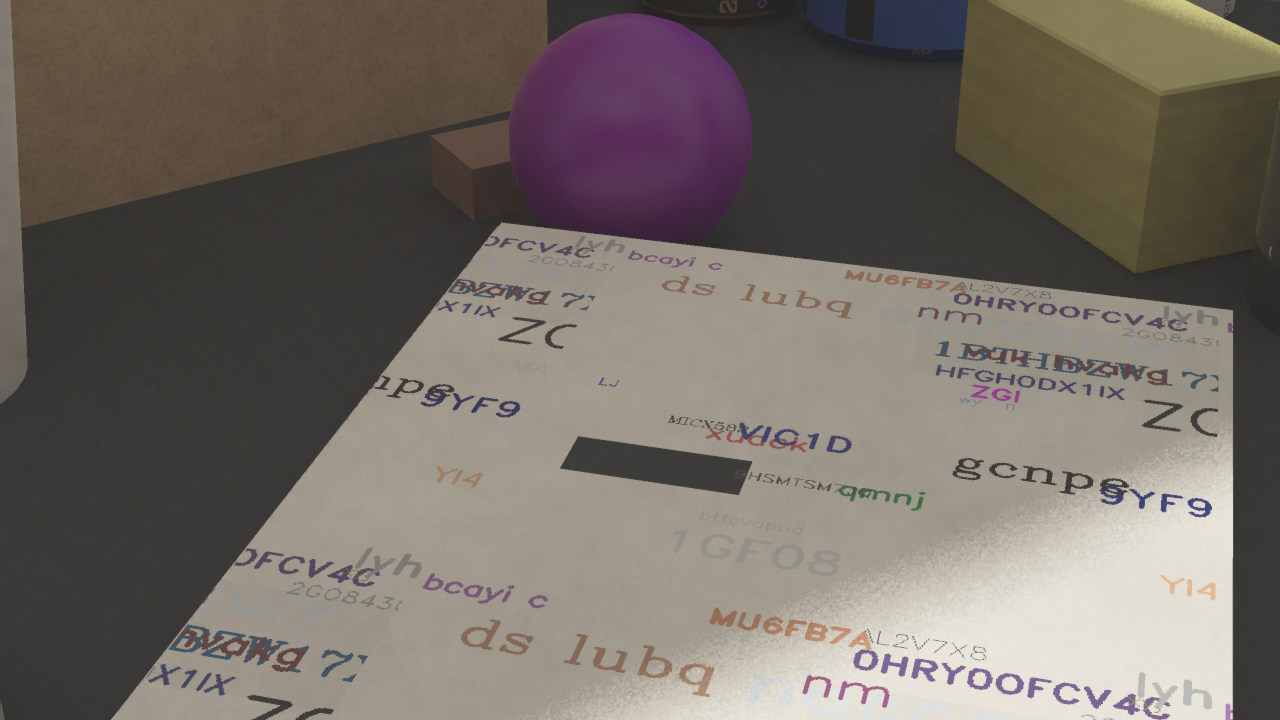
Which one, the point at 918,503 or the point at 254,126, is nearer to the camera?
the point at 918,503

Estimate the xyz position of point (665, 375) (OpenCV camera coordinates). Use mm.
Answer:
(5, 3, 371)

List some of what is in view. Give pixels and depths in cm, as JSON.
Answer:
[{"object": "ball", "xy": [630, 131], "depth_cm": 42.5}]

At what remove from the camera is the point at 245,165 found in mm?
503

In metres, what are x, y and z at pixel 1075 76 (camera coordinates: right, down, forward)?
(0.103, -0.067, 0.461)

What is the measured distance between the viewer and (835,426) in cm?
35.5

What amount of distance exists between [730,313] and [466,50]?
0.166 m

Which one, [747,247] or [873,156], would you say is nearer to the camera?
[747,247]

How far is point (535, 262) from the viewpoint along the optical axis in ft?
1.356

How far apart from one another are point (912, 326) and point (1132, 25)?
128mm

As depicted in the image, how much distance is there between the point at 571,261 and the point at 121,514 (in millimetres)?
108

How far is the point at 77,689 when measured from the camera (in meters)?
0.320

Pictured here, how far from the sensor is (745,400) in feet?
1.190

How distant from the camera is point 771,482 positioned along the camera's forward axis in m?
0.338

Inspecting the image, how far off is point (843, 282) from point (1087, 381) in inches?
2.34

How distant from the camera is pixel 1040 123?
478 mm

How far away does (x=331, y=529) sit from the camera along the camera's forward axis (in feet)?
1.065

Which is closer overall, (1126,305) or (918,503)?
(918,503)
